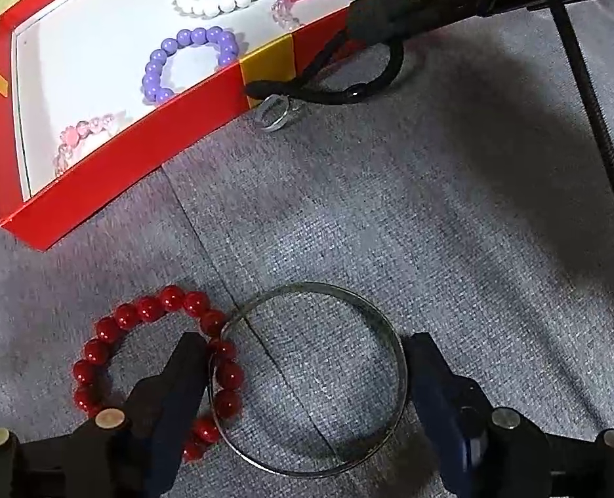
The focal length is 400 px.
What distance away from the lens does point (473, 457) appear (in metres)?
0.070

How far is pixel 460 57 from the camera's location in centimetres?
17.1

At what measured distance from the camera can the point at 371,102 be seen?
6.44 inches

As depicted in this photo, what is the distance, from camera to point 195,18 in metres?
0.205

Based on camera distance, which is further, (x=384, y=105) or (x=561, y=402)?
(x=384, y=105)

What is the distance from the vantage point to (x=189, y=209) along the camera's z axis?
0.153 meters

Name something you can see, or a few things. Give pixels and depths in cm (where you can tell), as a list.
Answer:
- cord [336, 83]
- box [119, 175]: 15.5 cm

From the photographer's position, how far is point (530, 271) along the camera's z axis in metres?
0.127

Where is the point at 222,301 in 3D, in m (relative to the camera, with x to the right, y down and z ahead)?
(-0.029, 0.018, 0.137)

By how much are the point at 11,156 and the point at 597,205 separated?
28.4cm

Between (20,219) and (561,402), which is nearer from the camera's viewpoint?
(561,402)

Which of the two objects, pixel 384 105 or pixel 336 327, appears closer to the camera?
pixel 336 327

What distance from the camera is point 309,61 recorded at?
0.165 meters

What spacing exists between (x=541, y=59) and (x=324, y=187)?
13.9cm

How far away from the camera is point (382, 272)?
134 millimetres

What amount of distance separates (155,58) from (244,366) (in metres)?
0.163

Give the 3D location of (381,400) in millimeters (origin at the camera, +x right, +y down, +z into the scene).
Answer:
(23, 48, 119)

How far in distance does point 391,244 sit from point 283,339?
0.049m
